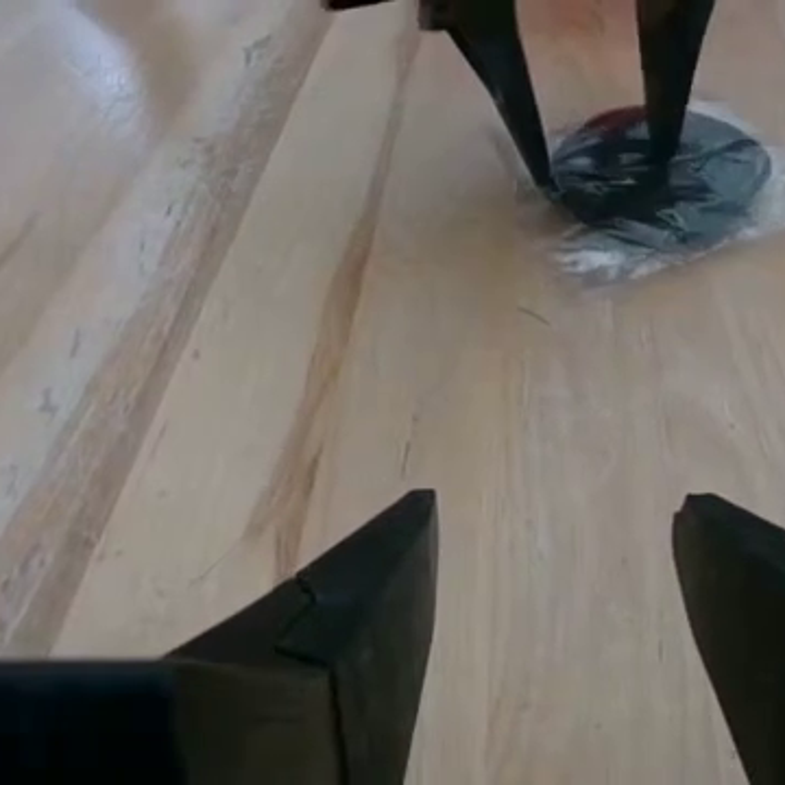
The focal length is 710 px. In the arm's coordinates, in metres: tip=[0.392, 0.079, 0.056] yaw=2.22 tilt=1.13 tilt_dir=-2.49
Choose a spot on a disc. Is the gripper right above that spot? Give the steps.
Disc: pixel (718, 171)
Spot straight below the gripper: (530, 671)
Gap right in the picture ≈ 0.081 m
Gap up in the picture ≈ 0.198 m
Picture right, in the arm's axes = (cos(yaw), sin(yaw)) = (cos(2.22), sin(2.22)) = (-0.605, 0.797)
Picture up, in the arm's axes = (-sin(yaw), cos(yaw)) = (-0.797, -0.605)
Move = gap right × picture right + gap up × picture up = 0.081 × (-0.605, 0.797) + 0.198 × (-0.797, -0.605) = (-0.207, -0.055) m
New position = tip + move = (0.392, 0.079) + (-0.207, -0.055) = (0.185, 0.024) m
Distance to move = √((-0.207)² + (-0.055)²) = 0.214 m
Lined up (within 0.02 m)? 0.214 ≥ 0.02, so no
